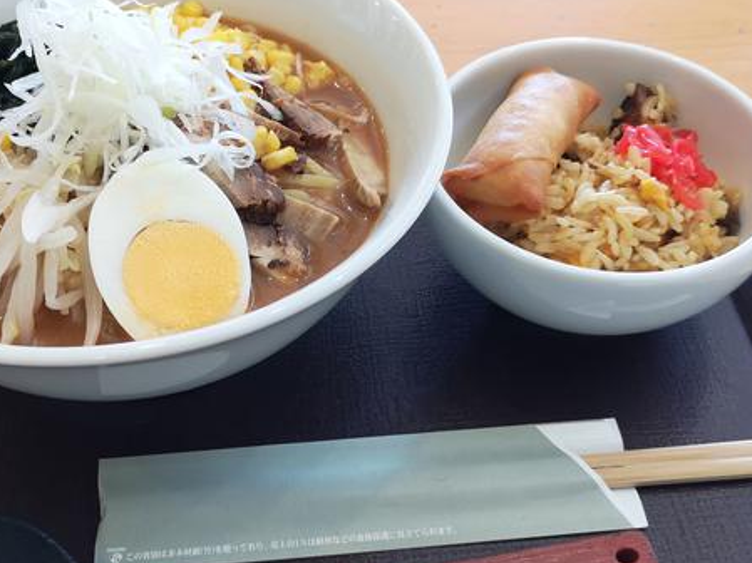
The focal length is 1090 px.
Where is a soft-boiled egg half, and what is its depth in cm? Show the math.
Pixel: (168, 250)
Opposite edges: (129, 165), (201, 325)
Size in the image = √((201 - 129)² + (325 - 165)²) = 175 px
True size ≈ 5.4 cm
Distance from the camera = focal length · true size / size in the image = 1090 · 5.4 / 175 = 33.6 cm
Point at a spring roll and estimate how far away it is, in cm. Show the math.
Pixel: (521, 148)
Opposite edges: (473, 216), (571, 77)
Size in the image = √((571 - 473)² + (216 - 77)²) = 170 px
True size ≈ 5.7 cm
Distance from the camera = focal length · true size / size in the image = 1090 · 5.7 / 170 = 36.5 cm
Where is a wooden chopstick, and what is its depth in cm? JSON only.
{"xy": [700, 463], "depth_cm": 33.0}
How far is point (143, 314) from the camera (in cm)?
32.6
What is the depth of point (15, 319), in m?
0.33
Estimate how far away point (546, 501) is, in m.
0.32
